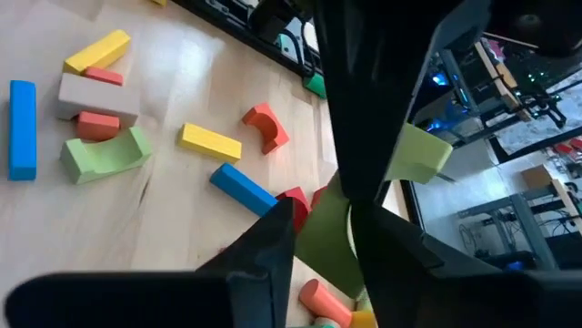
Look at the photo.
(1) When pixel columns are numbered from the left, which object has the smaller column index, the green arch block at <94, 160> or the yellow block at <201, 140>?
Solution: the green arch block
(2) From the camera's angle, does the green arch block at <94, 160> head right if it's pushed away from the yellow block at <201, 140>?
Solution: no
